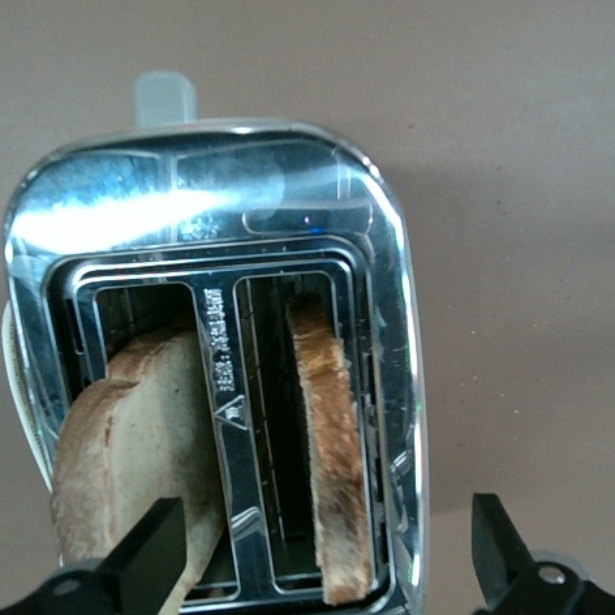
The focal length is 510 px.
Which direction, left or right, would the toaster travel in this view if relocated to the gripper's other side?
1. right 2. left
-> 1
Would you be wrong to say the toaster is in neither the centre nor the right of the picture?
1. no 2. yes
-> 1
